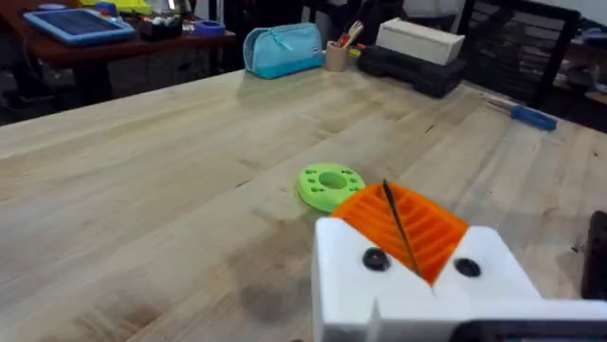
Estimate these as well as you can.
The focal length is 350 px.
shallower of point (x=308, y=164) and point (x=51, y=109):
point (x=308, y=164)
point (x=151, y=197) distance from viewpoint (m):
0.422
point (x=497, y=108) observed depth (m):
0.809
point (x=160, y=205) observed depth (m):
0.412
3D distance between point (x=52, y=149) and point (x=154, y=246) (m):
0.239
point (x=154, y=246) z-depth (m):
0.363
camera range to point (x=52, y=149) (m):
0.469
